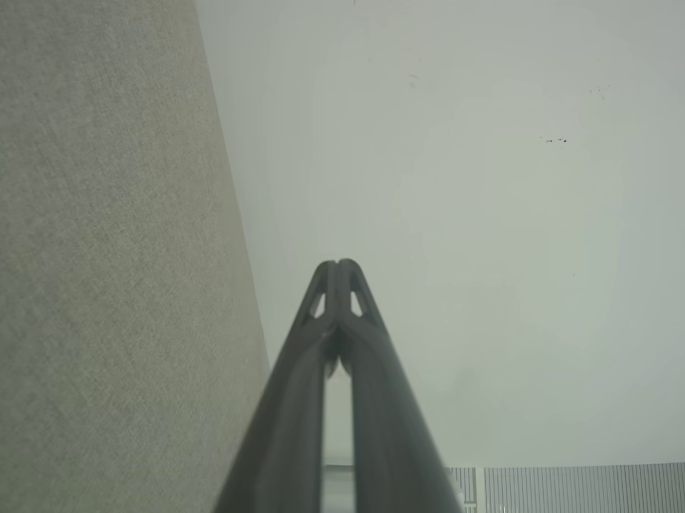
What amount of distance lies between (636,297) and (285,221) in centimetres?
82.1

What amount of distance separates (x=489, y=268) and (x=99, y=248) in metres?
0.709

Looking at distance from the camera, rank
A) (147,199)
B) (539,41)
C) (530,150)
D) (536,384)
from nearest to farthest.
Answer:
1. (147,199)
2. (539,41)
3. (530,150)
4. (536,384)

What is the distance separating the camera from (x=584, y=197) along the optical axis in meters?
0.641

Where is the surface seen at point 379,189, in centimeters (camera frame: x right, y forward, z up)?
(6.9, 63.6, 12.5)

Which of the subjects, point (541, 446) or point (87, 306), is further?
point (541, 446)

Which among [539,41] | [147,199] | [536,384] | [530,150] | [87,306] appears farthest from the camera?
[536,384]

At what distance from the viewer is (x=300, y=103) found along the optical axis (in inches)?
21.73

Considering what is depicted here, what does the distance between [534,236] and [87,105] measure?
0.734 m

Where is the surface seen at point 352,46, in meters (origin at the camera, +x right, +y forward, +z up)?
(0.015, 0.505, 0.314)

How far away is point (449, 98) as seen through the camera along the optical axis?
54.7 cm

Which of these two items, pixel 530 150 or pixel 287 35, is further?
pixel 530 150

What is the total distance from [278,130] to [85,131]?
0.427m

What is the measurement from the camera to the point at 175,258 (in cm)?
26.4

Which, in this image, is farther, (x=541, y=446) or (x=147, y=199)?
(x=541, y=446)

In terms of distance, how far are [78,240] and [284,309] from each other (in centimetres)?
64.5

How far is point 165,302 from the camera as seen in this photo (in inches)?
9.87

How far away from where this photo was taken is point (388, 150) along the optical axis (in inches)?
23.45

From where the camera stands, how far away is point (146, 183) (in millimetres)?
228

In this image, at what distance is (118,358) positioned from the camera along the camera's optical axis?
0.668 feet

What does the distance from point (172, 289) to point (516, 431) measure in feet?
3.544

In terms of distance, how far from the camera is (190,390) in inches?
11.31

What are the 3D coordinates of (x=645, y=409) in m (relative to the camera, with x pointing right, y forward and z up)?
(0.843, 0.921, -0.429)
